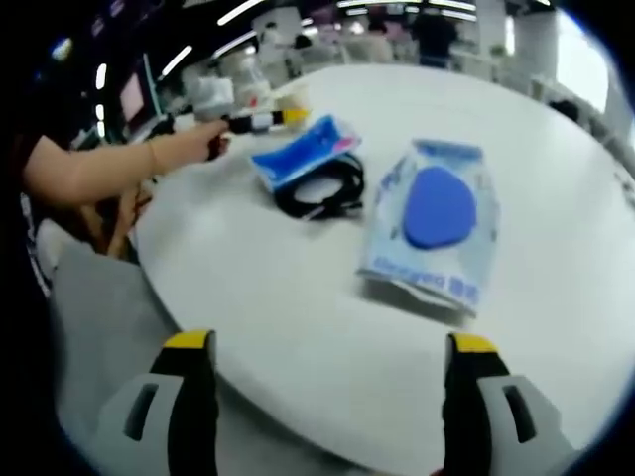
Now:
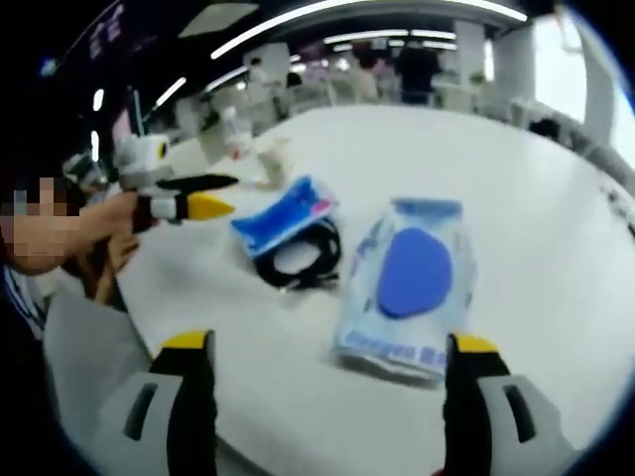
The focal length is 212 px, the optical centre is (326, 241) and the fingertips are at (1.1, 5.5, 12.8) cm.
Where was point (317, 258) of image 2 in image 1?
[340, 189]
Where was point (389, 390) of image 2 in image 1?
[413, 322]
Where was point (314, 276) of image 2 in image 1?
[337, 205]
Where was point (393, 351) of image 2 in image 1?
[421, 278]
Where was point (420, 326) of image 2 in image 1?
[447, 256]
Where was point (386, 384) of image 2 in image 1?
[410, 316]
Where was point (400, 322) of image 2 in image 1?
[427, 252]
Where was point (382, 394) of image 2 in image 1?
[409, 327]
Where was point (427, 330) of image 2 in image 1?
[454, 260]
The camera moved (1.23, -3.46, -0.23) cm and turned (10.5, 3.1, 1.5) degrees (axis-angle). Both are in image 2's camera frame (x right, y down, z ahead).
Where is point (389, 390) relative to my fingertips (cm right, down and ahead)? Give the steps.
In image 1: (413, 322)
Lens distortion: too large to triangulate
Depth ≈ 13.6 cm
Right of the camera ≈ 5.2 cm
Down from the camera ≈ 12.1 cm
From the fingertips = (right, down, depth) - fingertips = (5.2, 12.1, 13.6) - (1.1, 5.5, 12.8) = (4.1, 6.6, 0.8) cm
Between the fingers? no
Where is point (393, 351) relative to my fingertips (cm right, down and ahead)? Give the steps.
In image 1: (421, 278)
Lens distortion: too large to triangulate
Depth ≈ 14.2 cm
Right of the camera ≈ 5.2 cm
Down from the camera ≈ 8.5 cm
From the fingertips = (right, down, depth) - fingertips = (5.2, 8.5, 14.2) - (1.1, 5.5, 12.8) = (4.1, 3.0, 1.4) cm
Between the fingers? no
